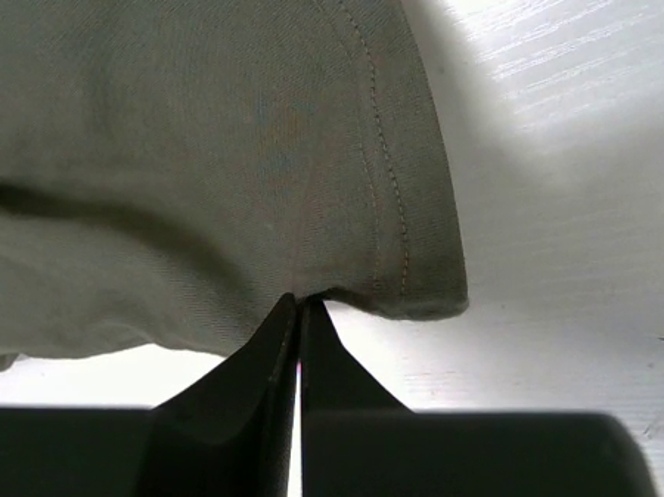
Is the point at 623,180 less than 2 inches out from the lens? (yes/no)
no

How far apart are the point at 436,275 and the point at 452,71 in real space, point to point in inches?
2 inches

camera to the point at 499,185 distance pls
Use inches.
6 inches

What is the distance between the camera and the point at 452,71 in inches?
5 inches

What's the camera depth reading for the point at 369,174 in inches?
6 inches

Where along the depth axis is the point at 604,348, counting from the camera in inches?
6 inches

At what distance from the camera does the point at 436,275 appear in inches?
6 inches

